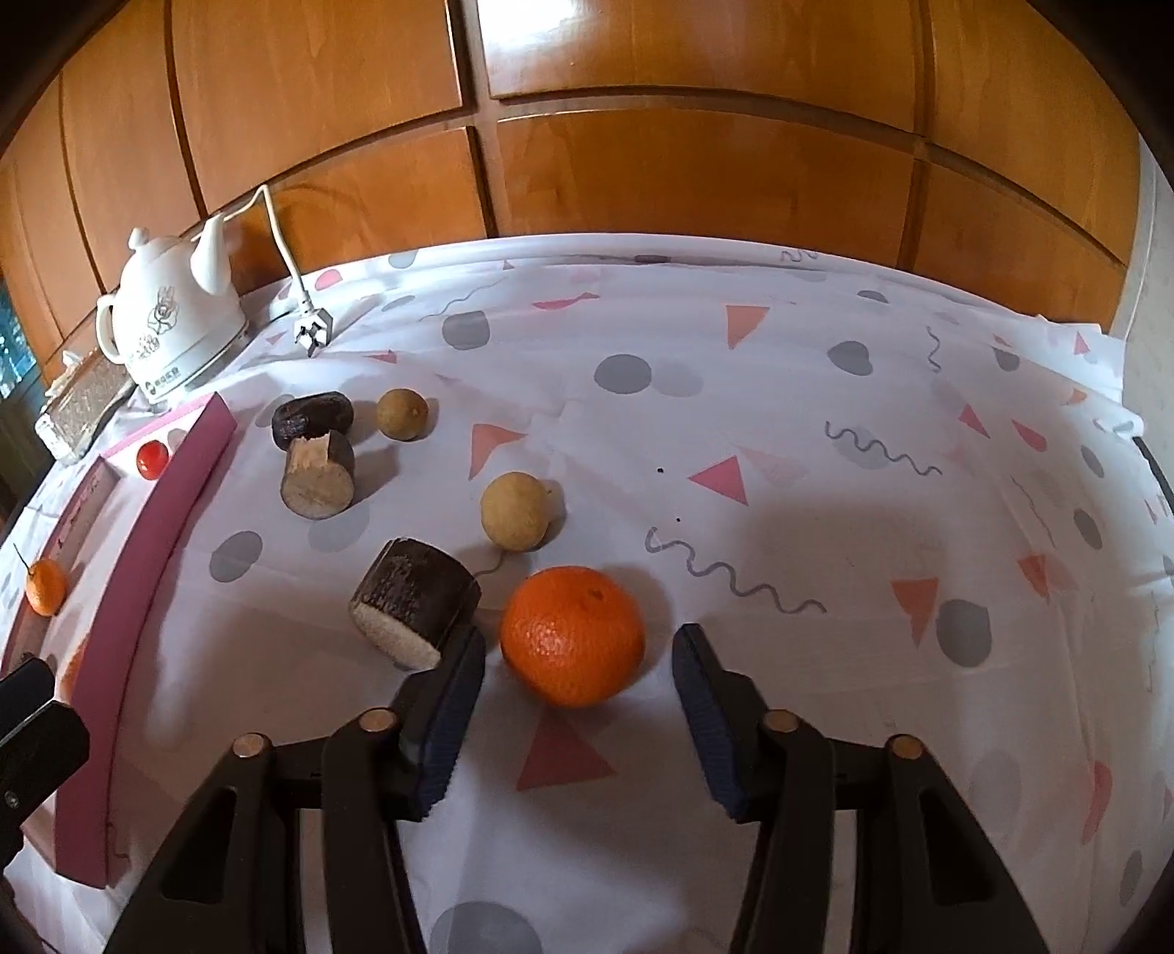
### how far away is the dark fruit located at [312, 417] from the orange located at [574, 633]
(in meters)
0.169

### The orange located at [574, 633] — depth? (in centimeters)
10.6

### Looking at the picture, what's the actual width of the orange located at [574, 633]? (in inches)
1.5

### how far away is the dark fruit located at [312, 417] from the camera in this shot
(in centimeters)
18.9

